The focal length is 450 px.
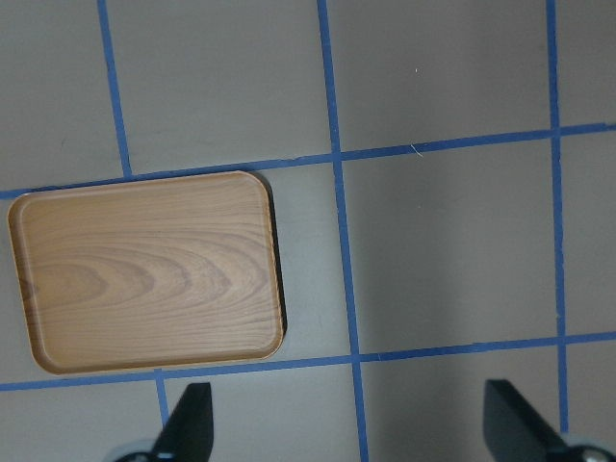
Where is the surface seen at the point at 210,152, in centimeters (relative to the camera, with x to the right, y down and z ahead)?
(-11.5, -9.2, 51.2)

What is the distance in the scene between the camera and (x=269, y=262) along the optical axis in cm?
52.3

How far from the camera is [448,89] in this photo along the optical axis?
492 mm

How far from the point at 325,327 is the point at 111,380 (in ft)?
0.901

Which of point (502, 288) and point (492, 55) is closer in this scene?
point (492, 55)

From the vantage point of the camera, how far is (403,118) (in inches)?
19.62

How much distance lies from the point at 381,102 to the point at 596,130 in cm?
23.9

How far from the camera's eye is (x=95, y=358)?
0.548 meters

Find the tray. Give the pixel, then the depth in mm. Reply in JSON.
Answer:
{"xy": [143, 274], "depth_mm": 532}

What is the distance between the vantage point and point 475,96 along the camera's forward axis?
49.2 cm

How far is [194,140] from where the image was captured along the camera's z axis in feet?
1.676

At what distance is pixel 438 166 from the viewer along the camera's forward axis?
503 mm

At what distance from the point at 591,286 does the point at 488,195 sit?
0.161 m

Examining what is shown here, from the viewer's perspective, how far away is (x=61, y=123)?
1.688 ft

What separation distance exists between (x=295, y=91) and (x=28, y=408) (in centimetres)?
51.4

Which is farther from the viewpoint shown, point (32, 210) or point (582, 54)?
point (32, 210)

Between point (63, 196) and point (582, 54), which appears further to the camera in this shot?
point (63, 196)

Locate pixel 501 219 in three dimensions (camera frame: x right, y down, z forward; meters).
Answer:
(0.218, -0.015, 0.508)
